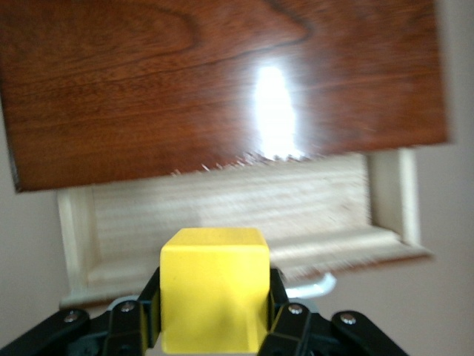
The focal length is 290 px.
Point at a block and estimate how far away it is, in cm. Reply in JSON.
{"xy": [215, 270], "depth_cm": 12.9}
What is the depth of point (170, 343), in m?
0.127
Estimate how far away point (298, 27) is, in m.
0.210
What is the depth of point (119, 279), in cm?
25.5
